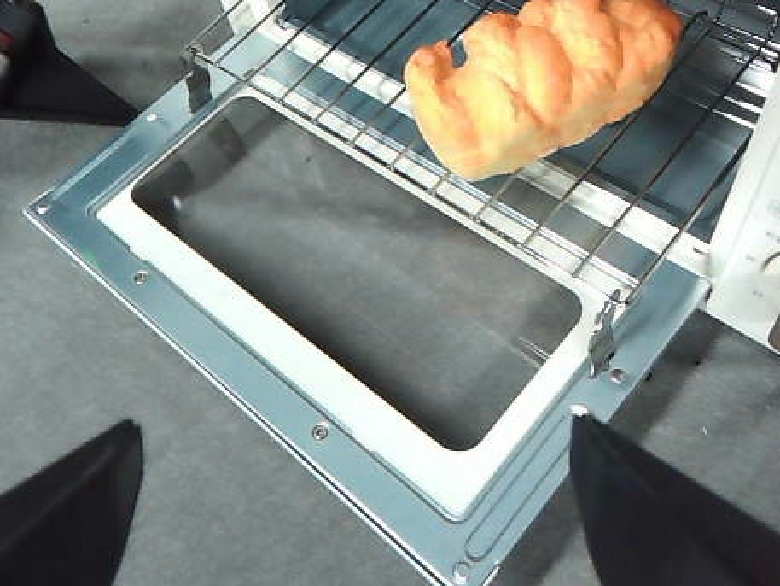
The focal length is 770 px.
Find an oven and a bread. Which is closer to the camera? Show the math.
Oven: at (415, 320), depth ≈ 38.4 cm
Bread: at (558, 70), depth ≈ 28.2 cm
Comparison: 28.2 < 38.4
Closer to the camera: bread
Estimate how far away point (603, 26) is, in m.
0.280
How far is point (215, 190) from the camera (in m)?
0.451
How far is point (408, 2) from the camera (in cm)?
45.0
